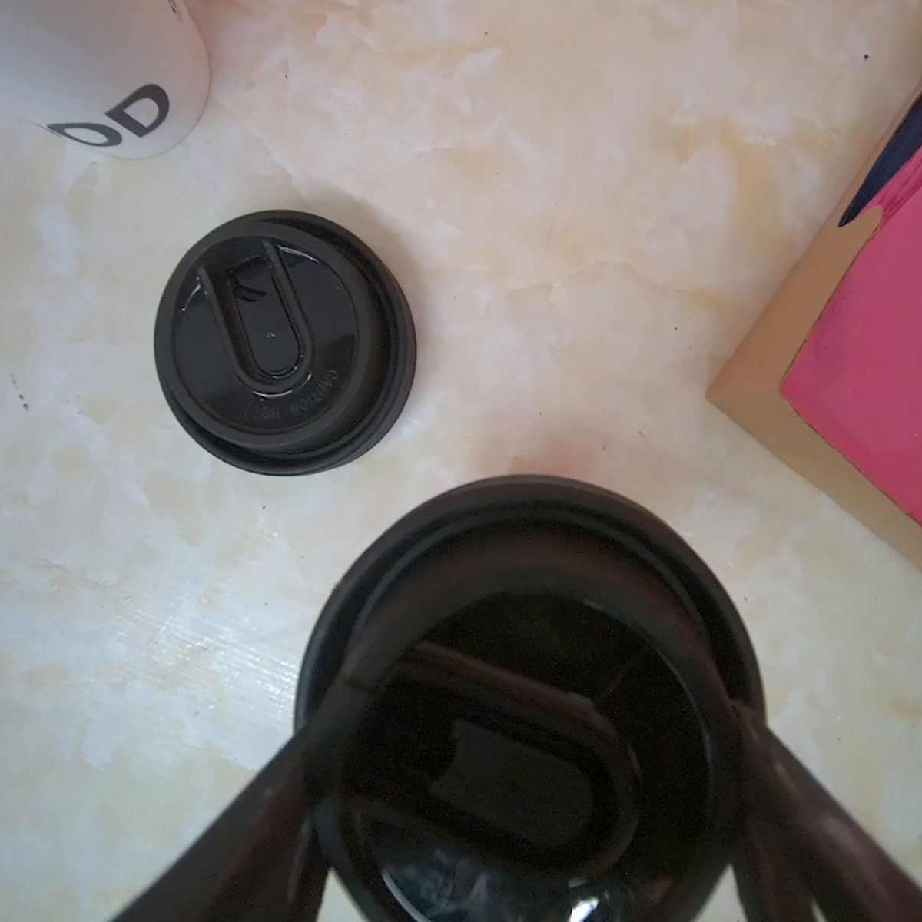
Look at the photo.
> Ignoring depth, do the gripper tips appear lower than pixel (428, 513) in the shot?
yes
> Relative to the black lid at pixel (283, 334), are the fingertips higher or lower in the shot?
lower
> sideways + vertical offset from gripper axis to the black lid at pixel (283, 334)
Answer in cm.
left by 8.1 cm, then up by 3.8 cm
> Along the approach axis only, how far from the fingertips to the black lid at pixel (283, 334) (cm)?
approx. 11.1 cm
